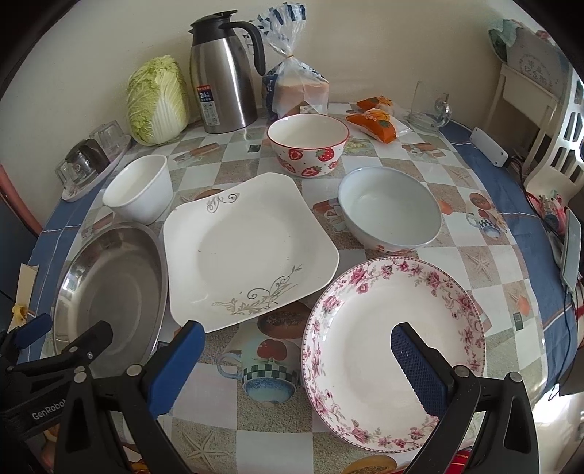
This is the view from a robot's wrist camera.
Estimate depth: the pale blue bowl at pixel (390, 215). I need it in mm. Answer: 247
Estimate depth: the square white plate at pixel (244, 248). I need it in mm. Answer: 241
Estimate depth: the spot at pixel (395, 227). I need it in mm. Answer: 241
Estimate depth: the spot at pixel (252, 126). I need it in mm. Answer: 411
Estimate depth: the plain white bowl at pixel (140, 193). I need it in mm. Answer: 225
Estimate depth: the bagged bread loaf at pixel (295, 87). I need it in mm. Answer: 316
